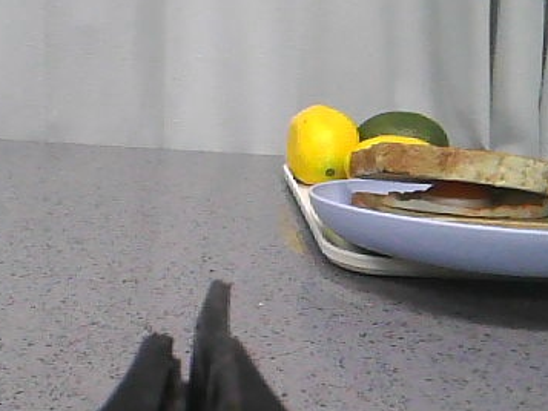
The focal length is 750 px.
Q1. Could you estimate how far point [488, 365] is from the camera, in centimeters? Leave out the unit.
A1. 38

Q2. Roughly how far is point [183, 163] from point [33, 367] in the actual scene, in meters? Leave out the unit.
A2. 0.43

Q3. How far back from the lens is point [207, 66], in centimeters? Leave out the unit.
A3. 77

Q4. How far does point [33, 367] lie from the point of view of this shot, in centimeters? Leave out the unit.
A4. 33

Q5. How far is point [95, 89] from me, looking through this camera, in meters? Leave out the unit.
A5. 0.76

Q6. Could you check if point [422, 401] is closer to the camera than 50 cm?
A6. yes

